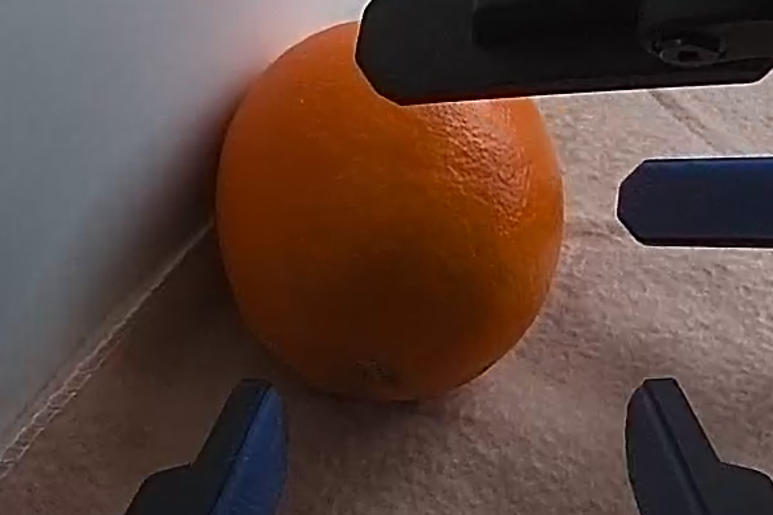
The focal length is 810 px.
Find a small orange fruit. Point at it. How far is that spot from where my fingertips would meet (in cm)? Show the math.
Where the fingertips would meet: at (456, 399), depth ≈ 13.1 cm
Small orange fruit: at (389, 242), depth ≈ 12.3 cm
Ahead = object depth - fingertip depth = 12.3 - 13.1 = -0.8 cm
Right of the fingertips ≈ -1.0 cm
Down from the fingertips ≈ -2.6 cm
Total distance = √(ahead² + right² + down²) = √((-0.8)² + (-1.0)² + (-2.6)²) = 2.9 cm
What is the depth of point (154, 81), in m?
0.126
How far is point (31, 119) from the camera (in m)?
0.099
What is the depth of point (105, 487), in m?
0.120
